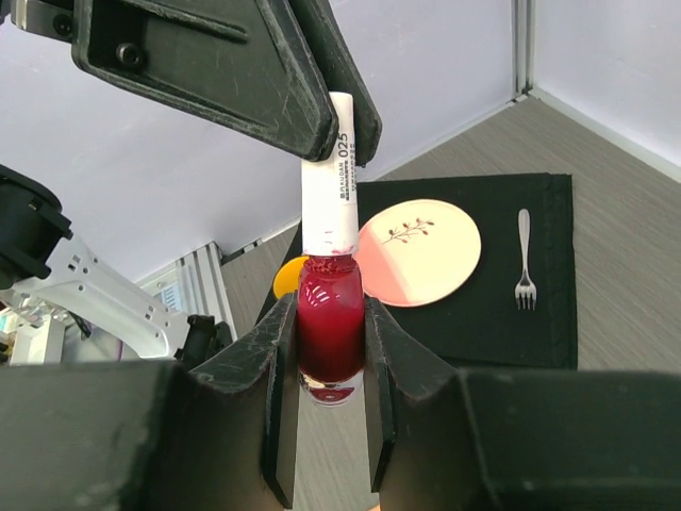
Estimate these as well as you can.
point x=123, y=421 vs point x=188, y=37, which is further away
I think point x=188, y=37.
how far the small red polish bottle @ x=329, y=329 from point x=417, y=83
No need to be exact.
About 30 inches, straight-line.
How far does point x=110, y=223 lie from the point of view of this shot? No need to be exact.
The depth is 30 inches.
